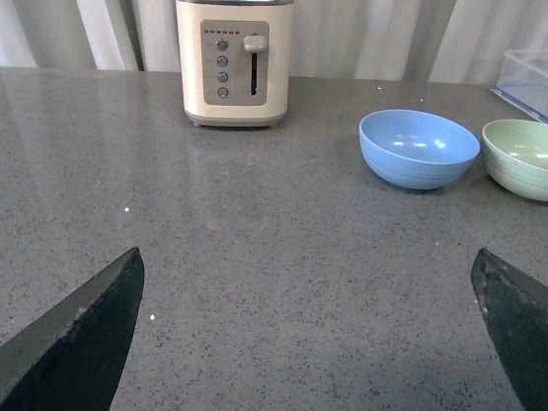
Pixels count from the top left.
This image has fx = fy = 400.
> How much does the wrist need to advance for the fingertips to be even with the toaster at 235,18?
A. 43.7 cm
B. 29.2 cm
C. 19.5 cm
A
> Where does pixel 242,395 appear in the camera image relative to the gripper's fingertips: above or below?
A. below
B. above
A
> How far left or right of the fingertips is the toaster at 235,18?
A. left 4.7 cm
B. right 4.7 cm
A
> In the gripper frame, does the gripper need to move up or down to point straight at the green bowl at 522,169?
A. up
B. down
B
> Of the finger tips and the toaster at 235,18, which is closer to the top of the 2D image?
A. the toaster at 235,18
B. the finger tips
A
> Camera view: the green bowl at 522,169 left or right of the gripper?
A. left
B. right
B
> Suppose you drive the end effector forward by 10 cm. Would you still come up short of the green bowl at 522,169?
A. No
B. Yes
B
